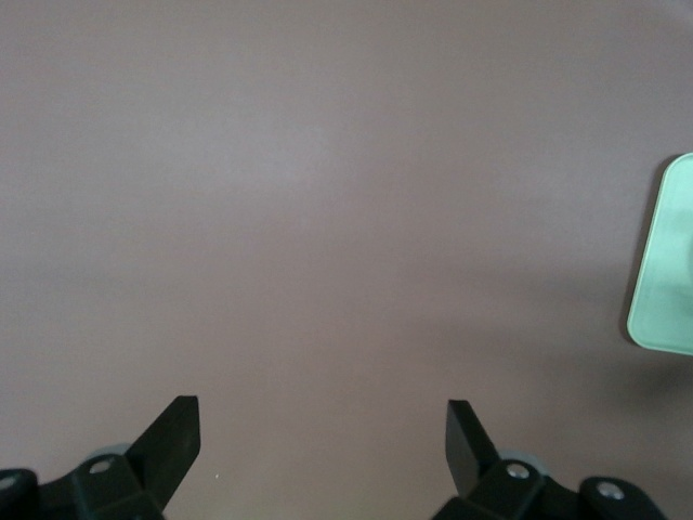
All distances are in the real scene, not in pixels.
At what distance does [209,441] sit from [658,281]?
69.8 cm

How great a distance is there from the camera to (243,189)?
604 mm

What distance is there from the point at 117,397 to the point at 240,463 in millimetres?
223

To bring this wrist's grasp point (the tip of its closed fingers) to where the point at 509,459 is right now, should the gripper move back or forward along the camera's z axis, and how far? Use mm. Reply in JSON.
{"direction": "back", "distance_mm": 54}

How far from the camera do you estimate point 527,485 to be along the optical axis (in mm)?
98

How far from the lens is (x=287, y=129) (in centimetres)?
58.8

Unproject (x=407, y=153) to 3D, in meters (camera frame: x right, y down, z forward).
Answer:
(0.080, -0.153, 0.578)

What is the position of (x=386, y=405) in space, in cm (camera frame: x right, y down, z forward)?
(5.4, 21.0, 62.6)

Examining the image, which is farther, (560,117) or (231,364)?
(231,364)

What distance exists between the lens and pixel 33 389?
2.216 ft

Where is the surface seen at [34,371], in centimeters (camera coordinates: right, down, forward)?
(-50.9, 17.2, 67.1)

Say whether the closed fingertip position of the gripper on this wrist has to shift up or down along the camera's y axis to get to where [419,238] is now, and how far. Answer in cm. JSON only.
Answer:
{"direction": "up", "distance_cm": 9.8}

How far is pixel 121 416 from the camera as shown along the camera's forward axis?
0.667m

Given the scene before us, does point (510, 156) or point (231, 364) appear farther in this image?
point (231, 364)

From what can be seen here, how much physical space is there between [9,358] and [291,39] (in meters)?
0.665

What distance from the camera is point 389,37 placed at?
1.842 ft

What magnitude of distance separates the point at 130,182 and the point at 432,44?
47.2 centimetres

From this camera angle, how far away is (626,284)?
1.882ft

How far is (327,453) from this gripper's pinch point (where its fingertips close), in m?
0.531

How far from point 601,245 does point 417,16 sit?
397 mm

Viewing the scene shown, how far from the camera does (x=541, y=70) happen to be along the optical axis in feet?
1.803

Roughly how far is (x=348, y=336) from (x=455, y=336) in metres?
0.155

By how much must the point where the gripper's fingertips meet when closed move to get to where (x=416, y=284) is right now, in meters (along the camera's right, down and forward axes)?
(0.105, -0.034, 0.435)

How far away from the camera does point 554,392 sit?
0.601 meters
